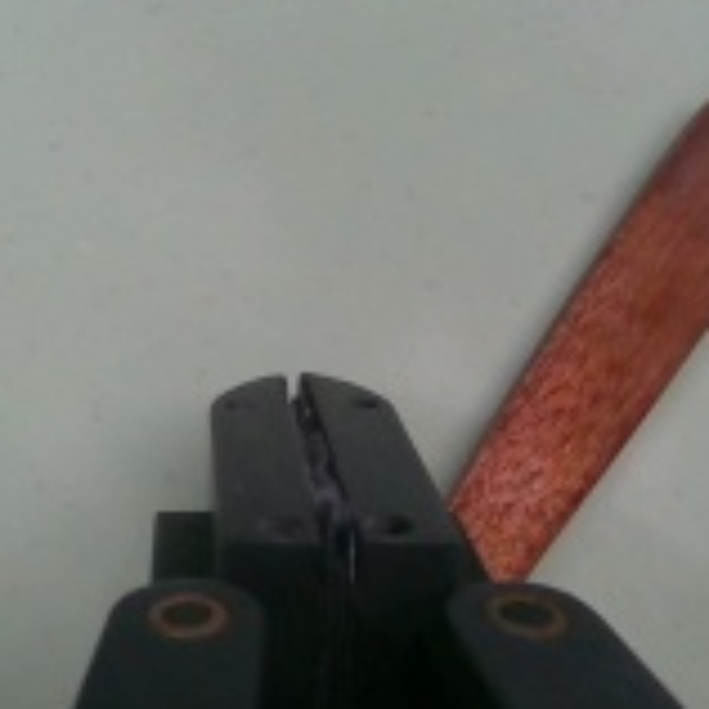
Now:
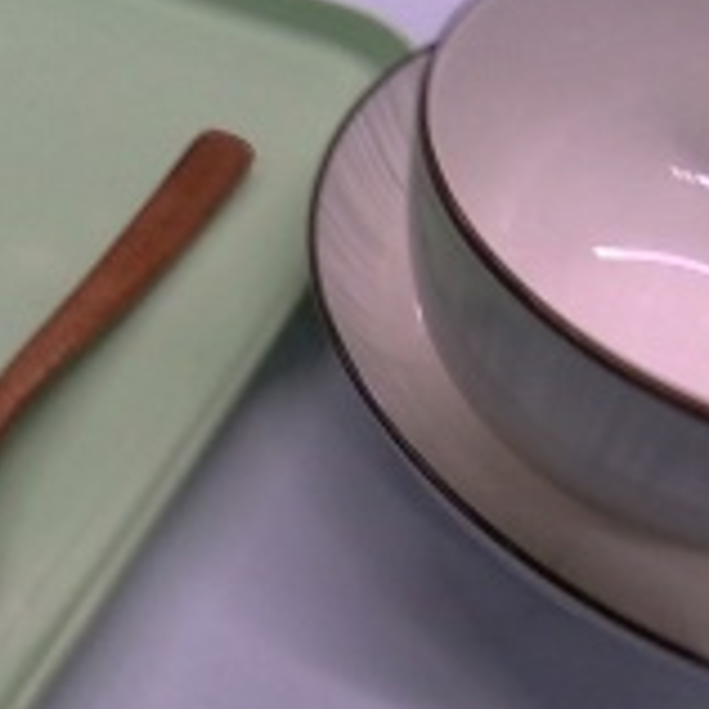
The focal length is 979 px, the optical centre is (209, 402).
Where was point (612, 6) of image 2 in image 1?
out of view
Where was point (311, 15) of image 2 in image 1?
out of view
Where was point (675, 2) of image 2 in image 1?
out of view
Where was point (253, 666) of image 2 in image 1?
out of view
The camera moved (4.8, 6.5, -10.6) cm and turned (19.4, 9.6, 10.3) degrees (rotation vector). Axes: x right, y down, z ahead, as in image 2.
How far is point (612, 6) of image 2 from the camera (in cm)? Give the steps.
Match in image 1: out of view, so can't triangulate
Estimated depth ~ 17.5 cm
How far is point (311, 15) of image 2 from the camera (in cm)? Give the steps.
Match in image 1: out of view, so can't triangulate
Estimated depth ~ 27.3 cm
